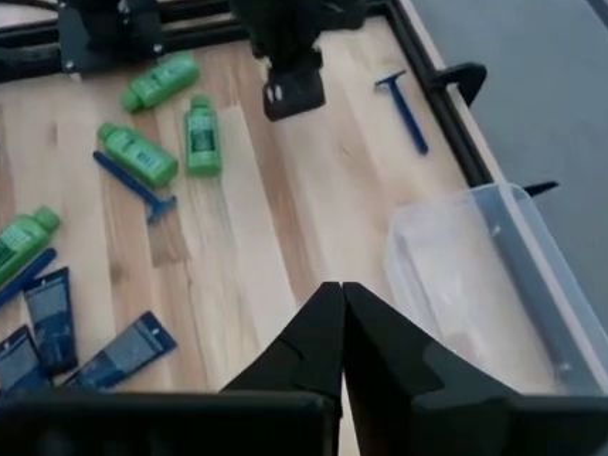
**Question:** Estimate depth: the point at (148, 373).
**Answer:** approximately 430 millimeters

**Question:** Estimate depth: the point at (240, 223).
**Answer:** approximately 499 millimeters

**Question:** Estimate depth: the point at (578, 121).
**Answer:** approximately 1725 millimeters

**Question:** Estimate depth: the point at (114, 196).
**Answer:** approximately 505 millimeters

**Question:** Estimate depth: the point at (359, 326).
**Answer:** approximately 82 millimeters

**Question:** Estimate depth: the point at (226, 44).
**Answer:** approximately 607 millimeters

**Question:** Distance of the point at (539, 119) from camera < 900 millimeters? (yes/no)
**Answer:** no

